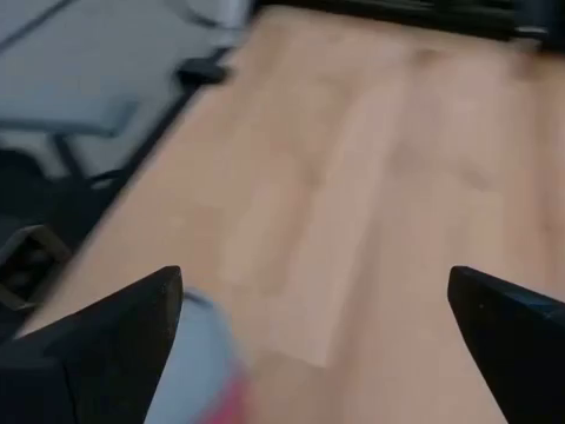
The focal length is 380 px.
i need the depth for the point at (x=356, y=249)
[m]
approximately 0.278 meters
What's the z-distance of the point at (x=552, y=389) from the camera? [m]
approximately 0.072 meters
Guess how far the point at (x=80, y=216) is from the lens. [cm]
approximately 29.7 centimeters
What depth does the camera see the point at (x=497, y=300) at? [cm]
approximately 8.6 centimeters
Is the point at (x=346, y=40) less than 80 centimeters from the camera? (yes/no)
yes
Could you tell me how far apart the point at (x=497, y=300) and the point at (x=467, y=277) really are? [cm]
approximately 1.3 centimeters
